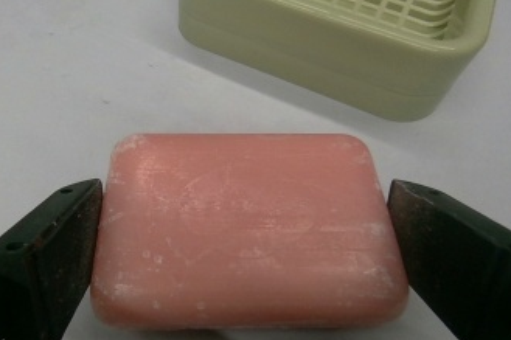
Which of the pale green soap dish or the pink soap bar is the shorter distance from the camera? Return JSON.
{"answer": "pink soap bar"}
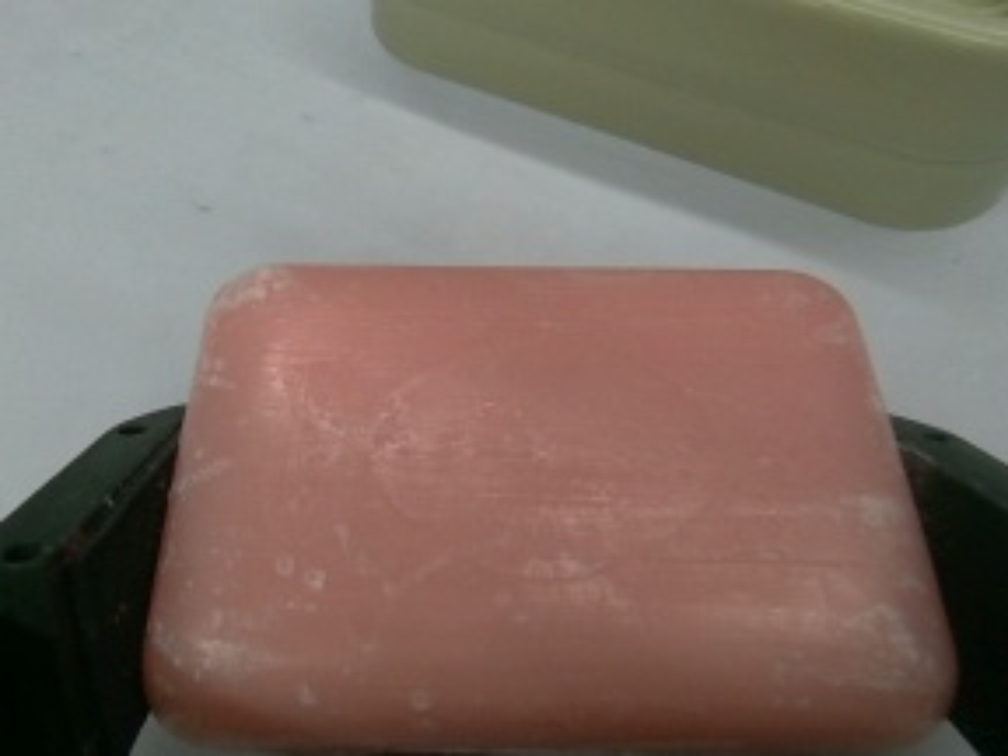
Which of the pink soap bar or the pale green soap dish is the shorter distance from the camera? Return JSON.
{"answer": "pink soap bar"}
